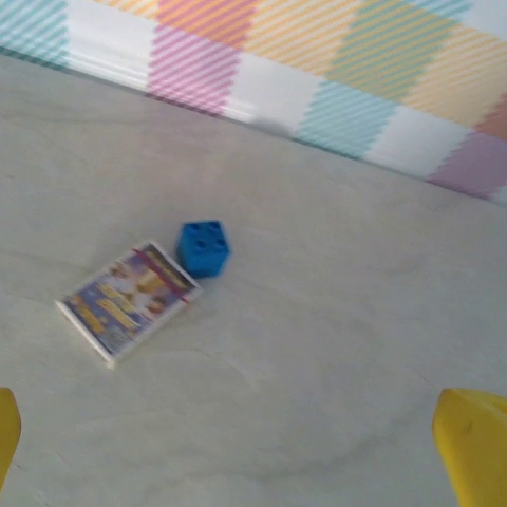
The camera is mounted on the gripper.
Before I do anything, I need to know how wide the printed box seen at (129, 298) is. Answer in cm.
Roughly 6.1 cm.
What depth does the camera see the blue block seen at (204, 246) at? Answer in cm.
Roughly 31.6 cm.
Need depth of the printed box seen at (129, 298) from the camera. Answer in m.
Roughly 0.300 m.
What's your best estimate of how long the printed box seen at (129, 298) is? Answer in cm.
Roughly 8.7 cm.
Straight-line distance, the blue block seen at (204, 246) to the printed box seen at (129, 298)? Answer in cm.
Roughly 6.7 cm.
